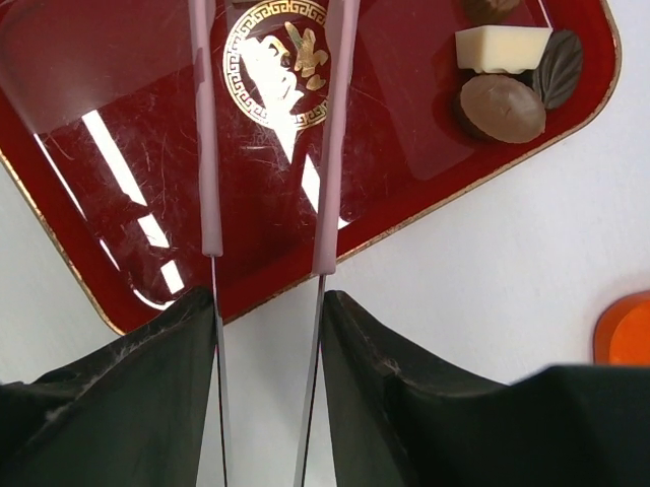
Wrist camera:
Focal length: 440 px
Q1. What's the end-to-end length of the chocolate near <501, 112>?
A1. about 36 mm

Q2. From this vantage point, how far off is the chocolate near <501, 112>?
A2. about 177 mm

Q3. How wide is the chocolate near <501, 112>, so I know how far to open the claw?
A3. about 25 mm

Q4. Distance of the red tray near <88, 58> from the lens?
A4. about 182 mm

